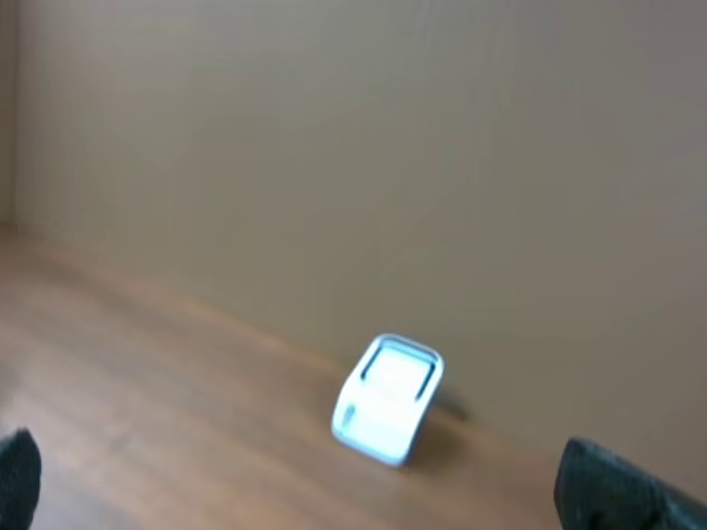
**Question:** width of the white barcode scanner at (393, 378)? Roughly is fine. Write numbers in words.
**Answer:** Eighty-eight millimetres.

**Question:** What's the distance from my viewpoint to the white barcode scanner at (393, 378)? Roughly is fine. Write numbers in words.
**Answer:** Six hundred millimetres.

